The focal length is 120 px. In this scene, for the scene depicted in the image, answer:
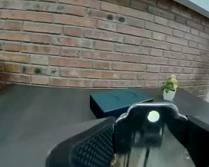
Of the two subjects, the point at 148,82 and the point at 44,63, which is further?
the point at 148,82

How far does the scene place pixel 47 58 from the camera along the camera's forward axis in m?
0.658

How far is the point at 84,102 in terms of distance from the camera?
58.2 cm

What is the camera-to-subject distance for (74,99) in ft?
1.954

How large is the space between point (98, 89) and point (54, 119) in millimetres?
339

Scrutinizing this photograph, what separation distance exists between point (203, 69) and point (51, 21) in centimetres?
125.2

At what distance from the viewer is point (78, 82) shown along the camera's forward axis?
0.720 meters

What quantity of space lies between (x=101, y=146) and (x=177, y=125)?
0.200 feet

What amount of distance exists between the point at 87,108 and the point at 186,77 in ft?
2.657

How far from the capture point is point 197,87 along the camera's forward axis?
0.862 metres

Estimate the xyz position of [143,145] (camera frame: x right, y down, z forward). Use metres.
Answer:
(0.029, 0.055, 0.092)

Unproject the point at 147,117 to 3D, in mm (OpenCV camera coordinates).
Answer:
(33, 29, 89)

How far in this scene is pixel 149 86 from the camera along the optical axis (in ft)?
2.575

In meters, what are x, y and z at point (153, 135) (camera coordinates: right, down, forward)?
(0.037, 0.044, 0.088)

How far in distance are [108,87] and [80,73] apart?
193 mm

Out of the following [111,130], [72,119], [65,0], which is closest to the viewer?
[111,130]

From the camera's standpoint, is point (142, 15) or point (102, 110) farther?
point (142, 15)

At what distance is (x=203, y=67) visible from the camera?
79.9 centimetres

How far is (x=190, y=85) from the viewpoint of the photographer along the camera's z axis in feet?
2.765

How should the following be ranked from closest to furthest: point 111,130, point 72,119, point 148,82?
point 111,130
point 72,119
point 148,82

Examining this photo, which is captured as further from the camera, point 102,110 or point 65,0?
point 65,0

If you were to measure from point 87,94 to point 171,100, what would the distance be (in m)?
0.474

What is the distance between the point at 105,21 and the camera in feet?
2.013
